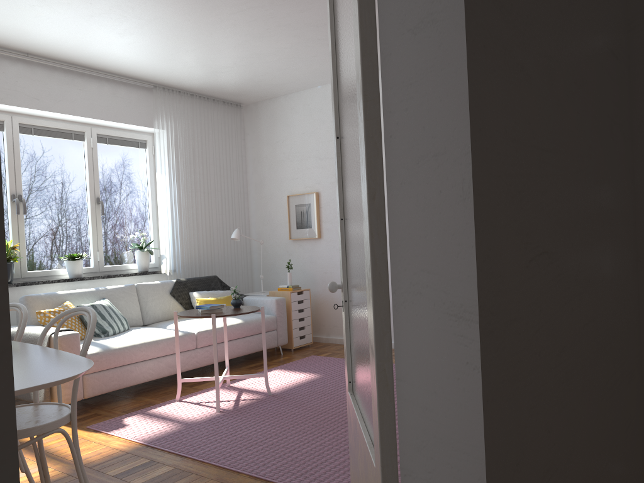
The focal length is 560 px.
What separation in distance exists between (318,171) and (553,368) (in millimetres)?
5674

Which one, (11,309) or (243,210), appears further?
(243,210)

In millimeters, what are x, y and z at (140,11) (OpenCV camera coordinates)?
(-1331, -1758, 4092)

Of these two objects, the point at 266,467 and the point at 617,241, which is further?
the point at 266,467

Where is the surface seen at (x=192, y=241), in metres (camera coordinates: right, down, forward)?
(-1.44, -0.11, 6.19)

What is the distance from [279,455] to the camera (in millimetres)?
3023

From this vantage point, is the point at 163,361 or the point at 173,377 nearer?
the point at 163,361

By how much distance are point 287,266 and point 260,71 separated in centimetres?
207

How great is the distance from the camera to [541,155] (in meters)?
0.77

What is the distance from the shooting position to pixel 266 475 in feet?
9.03

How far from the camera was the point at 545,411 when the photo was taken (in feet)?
2.44

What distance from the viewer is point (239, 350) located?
5.24 meters

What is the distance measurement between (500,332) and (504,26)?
359 mm

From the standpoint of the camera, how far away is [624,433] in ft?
3.99

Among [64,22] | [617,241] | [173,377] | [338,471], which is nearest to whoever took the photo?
[617,241]

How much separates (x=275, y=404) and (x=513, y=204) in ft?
11.6

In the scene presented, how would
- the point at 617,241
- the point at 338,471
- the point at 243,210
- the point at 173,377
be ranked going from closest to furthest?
the point at 617,241 → the point at 338,471 → the point at 173,377 → the point at 243,210

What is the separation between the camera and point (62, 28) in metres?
4.33

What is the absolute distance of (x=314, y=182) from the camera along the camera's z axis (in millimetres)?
6385

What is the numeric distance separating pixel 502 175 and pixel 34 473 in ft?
10.4

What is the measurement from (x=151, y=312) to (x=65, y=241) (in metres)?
1.08

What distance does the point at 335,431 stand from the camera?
3.34 metres

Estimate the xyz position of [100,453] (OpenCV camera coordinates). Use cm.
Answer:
(-128, 116, 322)
